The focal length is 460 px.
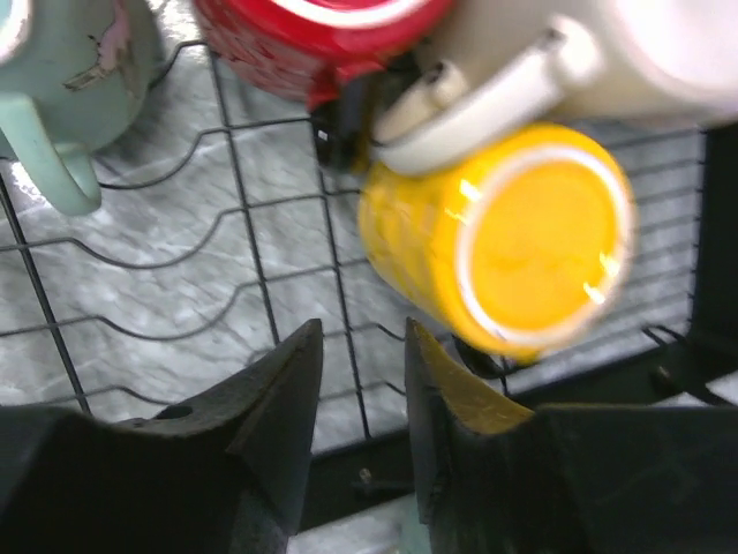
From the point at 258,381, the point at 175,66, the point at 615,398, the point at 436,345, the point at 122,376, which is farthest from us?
the point at 615,398

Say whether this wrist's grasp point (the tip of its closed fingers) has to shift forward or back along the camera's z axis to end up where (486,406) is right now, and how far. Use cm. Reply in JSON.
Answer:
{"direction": "back", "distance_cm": 7.2}

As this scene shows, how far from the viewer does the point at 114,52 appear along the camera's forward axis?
0.151m

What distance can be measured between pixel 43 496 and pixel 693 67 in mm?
160

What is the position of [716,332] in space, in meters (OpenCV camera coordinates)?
(0.223, 0.038, 0.294)

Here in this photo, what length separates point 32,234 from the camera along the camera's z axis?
204 mm

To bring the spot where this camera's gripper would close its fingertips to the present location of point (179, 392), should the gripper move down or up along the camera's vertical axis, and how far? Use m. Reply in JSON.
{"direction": "down", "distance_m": 0.045}

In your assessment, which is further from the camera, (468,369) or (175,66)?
(468,369)

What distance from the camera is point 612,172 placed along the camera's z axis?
15.3 centimetres

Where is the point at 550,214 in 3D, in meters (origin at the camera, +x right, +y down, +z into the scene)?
(0.058, -0.020, 0.152)

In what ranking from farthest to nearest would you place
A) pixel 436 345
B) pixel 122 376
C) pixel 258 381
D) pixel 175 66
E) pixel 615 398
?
1. pixel 615 398
2. pixel 122 376
3. pixel 175 66
4. pixel 436 345
5. pixel 258 381

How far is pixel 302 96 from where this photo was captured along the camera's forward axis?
18.7 centimetres

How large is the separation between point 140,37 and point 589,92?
164 mm

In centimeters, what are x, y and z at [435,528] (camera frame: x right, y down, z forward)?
(1.0, 4.3, 7.6)

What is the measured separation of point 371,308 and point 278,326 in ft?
0.175

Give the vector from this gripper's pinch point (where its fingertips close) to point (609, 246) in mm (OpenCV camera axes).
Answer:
(88, -28, 11)

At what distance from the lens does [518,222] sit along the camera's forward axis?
0.487ft

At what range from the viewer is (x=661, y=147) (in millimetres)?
286

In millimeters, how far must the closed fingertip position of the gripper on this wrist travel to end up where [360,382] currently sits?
118

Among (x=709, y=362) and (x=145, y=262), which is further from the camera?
(x=709, y=362)

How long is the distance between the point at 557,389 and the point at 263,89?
0.784 ft

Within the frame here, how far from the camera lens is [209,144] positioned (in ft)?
0.710

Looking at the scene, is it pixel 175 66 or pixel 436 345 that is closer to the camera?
pixel 436 345

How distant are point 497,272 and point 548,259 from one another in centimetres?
2.1

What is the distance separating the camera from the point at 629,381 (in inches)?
10.99

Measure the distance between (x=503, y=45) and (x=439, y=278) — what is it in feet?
0.254

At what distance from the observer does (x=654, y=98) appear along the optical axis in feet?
0.423
